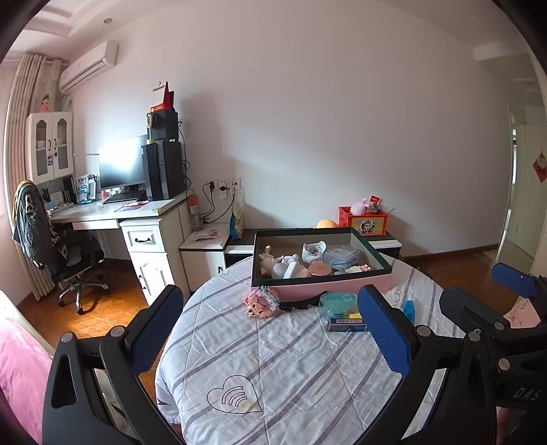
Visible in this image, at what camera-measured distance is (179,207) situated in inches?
50.35

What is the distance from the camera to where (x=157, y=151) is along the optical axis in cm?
109.2

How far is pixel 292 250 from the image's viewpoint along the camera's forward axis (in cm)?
57.7

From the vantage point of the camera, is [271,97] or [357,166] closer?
[271,97]

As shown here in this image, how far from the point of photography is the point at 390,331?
0.07 meters

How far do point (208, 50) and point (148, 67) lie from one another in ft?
1.82

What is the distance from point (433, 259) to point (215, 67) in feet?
8.73

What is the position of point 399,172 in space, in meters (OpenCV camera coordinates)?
(1.070, -0.427, 1.435)

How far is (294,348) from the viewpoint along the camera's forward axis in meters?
0.28

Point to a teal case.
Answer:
(338, 302)

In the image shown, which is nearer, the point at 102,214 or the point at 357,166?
the point at 102,214

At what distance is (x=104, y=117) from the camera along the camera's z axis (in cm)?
130.6

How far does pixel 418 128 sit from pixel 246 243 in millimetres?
1696

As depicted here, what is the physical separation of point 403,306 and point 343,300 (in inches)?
4.96

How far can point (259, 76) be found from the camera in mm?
1248

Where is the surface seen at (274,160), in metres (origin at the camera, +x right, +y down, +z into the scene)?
(0.041, -0.457, 1.445)

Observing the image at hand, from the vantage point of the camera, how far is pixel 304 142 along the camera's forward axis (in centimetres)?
140.1
